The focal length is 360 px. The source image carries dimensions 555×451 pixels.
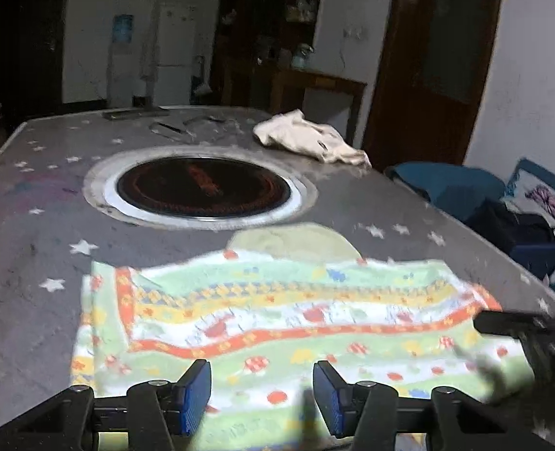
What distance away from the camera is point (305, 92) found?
3.148 metres

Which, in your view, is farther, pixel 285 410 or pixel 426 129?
pixel 426 129

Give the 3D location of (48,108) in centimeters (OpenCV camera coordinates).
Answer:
(-290.7, -164.4, 382.9)

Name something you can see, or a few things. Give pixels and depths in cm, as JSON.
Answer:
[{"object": "soft cloth", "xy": [285, 322], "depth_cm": 22.2}]

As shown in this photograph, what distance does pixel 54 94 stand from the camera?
379.9 cm

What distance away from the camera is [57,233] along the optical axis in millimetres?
315

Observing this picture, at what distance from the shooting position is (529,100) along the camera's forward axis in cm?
149.6

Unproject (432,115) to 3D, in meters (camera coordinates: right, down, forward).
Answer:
(1.085, -0.809, 2.307)

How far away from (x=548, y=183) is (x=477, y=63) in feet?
3.322

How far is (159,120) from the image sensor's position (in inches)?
31.49

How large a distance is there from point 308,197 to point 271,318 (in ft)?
0.931

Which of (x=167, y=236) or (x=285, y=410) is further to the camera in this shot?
(x=167, y=236)

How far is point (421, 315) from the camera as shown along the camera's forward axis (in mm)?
262

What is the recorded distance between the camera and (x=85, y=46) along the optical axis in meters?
3.759

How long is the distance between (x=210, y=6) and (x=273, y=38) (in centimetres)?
143.7

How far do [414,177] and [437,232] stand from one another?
915 millimetres

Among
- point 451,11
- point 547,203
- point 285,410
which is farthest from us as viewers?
point 451,11

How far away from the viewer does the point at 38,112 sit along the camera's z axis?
375.7 cm
